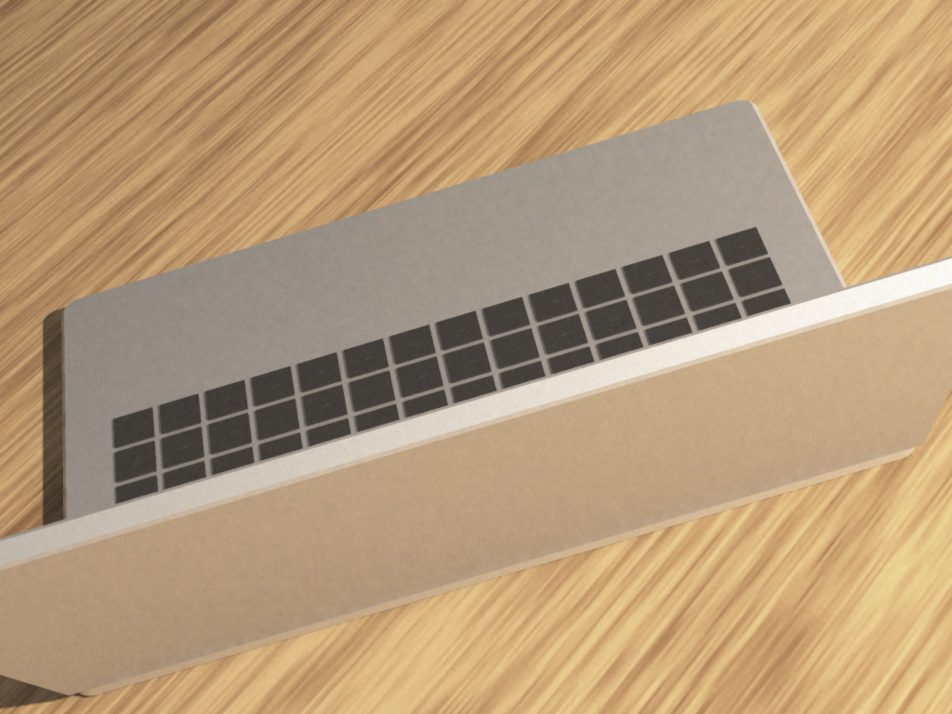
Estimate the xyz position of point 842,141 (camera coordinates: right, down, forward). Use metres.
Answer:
(0.151, -0.089, 0.776)

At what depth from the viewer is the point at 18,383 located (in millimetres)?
791

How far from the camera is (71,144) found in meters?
0.910

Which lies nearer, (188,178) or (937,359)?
(937,359)

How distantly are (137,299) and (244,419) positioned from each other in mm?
100

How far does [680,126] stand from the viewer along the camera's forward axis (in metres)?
0.789

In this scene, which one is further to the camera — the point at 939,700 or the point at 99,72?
the point at 99,72

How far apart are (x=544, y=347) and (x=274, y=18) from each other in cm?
31.4

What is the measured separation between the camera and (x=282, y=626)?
2.097 feet

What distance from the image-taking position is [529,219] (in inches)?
30.27

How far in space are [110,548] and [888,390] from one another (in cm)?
22.9

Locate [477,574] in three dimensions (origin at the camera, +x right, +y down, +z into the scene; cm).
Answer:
(0.0, 7.5, 64.6)

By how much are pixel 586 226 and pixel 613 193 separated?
2.1cm

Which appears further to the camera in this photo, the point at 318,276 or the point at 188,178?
the point at 188,178

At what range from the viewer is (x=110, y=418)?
743 mm

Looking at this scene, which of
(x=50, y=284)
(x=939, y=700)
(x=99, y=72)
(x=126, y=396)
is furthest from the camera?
(x=99, y=72)

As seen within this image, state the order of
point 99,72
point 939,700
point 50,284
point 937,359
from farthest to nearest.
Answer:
1. point 99,72
2. point 50,284
3. point 939,700
4. point 937,359

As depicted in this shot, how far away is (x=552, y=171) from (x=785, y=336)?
1.097ft

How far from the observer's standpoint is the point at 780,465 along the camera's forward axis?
2.002 feet

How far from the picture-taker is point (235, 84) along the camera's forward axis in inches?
35.94

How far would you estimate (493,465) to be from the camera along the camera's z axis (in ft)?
1.662

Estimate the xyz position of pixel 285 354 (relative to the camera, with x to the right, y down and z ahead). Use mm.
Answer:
(-75, -1, 745)

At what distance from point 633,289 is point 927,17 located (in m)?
0.208
